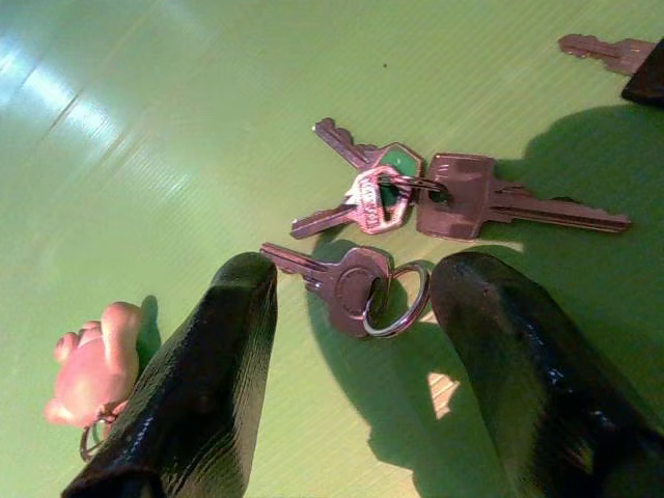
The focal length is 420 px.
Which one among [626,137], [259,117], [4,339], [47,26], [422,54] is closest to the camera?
[626,137]

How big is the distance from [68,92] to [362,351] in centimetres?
22.5

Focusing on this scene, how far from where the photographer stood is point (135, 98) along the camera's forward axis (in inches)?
7.90

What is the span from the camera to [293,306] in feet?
0.446

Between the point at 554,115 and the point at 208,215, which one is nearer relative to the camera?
the point at 554,115

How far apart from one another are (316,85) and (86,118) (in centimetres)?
14.3

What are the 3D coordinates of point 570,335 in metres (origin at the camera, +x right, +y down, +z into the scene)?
(0.037, 0.014, 0.066)

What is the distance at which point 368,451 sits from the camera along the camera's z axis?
0.114m

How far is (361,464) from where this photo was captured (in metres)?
0.115

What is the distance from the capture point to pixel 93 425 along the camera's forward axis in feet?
0.513

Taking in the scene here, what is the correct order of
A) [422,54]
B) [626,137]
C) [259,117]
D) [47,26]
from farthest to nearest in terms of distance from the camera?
[47,26] > [259,117] > [422,54] > [626,137]

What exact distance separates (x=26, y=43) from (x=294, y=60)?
230mm

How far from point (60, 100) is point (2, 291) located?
0.359 feet

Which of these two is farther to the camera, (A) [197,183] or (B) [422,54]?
(A) [197,183]

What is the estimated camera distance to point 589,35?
10.9 cm

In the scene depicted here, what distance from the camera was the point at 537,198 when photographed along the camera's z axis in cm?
10.6

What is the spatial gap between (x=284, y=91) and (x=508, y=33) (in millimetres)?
76

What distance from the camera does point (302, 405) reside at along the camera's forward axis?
12.7cm

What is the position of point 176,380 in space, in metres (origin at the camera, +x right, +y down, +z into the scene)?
(-0.023, 0.020, 0.061)

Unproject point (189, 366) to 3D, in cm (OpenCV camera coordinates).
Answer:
(-2.2, 1.9, 6.3)

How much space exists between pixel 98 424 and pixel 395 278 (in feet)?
0.407

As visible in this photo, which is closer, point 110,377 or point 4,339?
point 110,377

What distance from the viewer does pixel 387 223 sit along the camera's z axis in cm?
12.1
